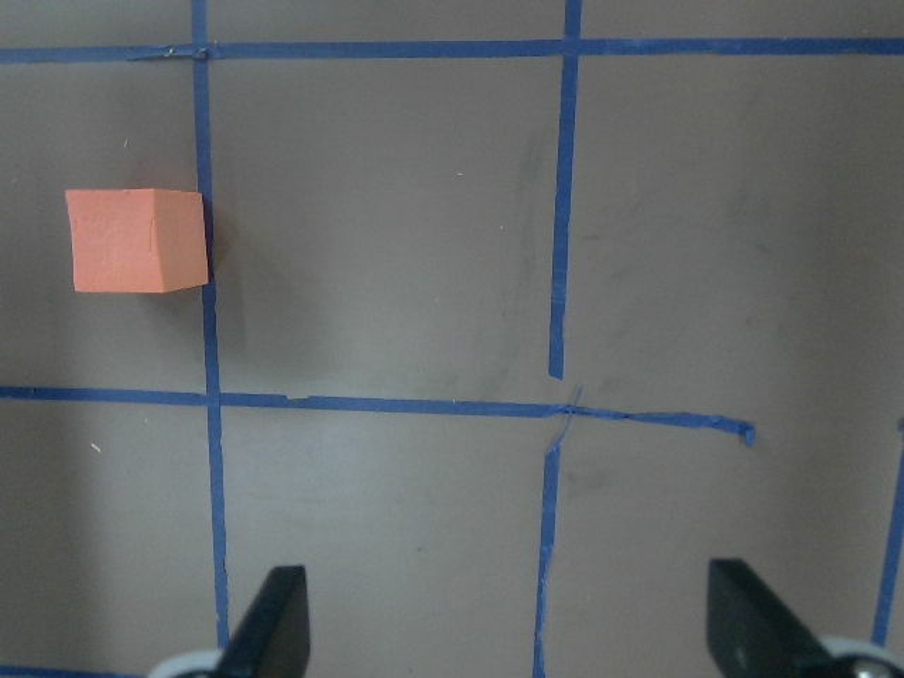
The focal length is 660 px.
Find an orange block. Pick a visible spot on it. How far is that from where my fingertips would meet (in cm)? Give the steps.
Where the fingertips would meet: at (503, 577), depth ≈ 16.0 cm
Orange block: at (139, 236), depth ≈ 39.3 cm
Ahead = object depth − fingertip depth = 39.3 − 16.0 = 23.3 cm
Right of the fingertips ≈ -20.1 cm
Down from the fingertips ≈ -12.1 cm
Distance = √(ahead² + right² + down²) = √(23.3² + (-20.1)² + (-12.1)²) = 33.1 cm
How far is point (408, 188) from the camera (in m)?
0.432
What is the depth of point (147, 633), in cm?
51.0
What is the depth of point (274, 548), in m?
0.487
